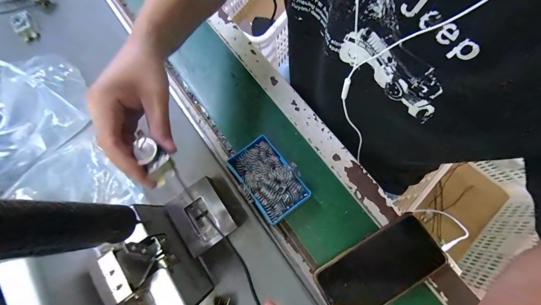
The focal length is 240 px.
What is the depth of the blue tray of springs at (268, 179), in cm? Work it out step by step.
Opposite edges: (243, 148), (293, 210)
True span ≈ 11.4 cm
Span in the image = √((293 − 243)² + (210 − 148)²) = 80 px
Distance from the camera = focal length × true span / span in the image = 240 × 11.4 / 80 = 34.2 cm
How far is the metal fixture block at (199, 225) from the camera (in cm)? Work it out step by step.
Opposite edges: (178, 232), (233, 193)
True span ≈ 8.8 cm
Span in the image = √((233 − 178)² + (232 − 193)²) = 67 px
Distance from the camera = focal length × true span / span in the image = 240 × 8.8 / 67 = 31.5 cm
